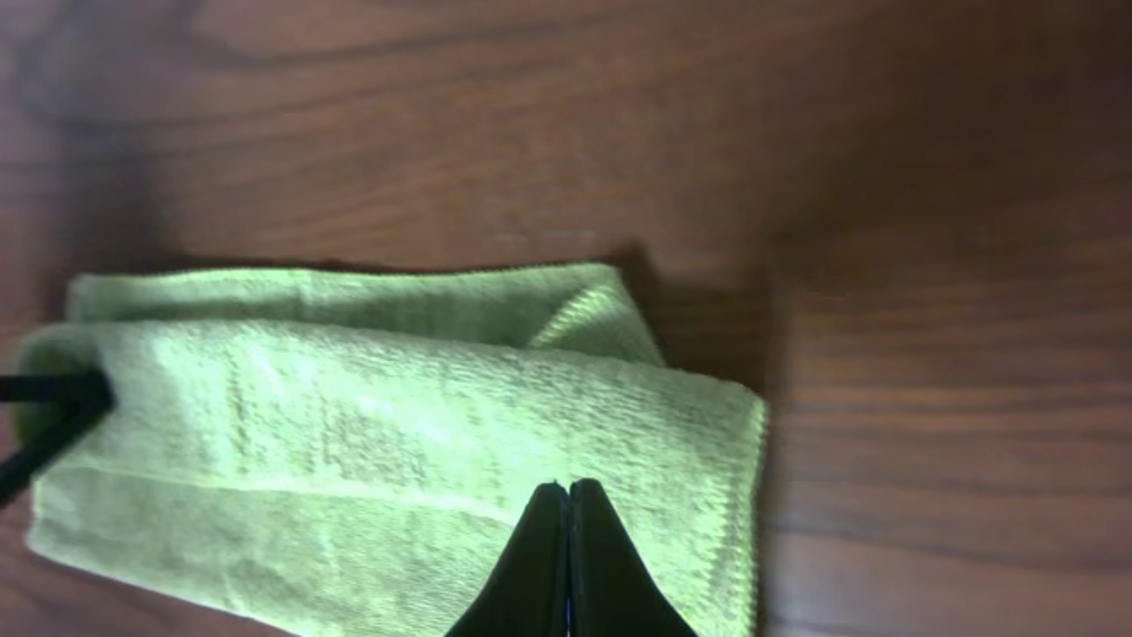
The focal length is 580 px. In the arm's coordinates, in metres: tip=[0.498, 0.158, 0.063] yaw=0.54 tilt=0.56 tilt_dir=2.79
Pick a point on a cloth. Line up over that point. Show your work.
Cloth: pixel (296, 485)
Where the gripper would land: (640, 454)
Offset right in the picture ≈ -0.123 m
Offset up in the picture ≈ -0.024 m
Picture right, in the arm's axes = (cos(yaw), sin(yaw)) = (cos(0.54), sin(0.54)) = (0.858, 0.514)
Picture up, in the arm's axes = (-sin(yaw), cos(yaw)) = (-0.514, 0.858)
Move = offset right · picture right + offset up · picture up = -0.123 · (0.858, 0.514) + (-0.024) · (-0.514, 0.858) = (-0.093, -0.084) m
Target = tip + move = (0.498, 0.158) + (-0.093, -0.084) = (0.405, 0.074) m
Length of the move = √((-0.093)² + (-0.084)²) = 0.125 m
Already lined up (within 0.02 m)? 0.125 ≥ 0.02, so no
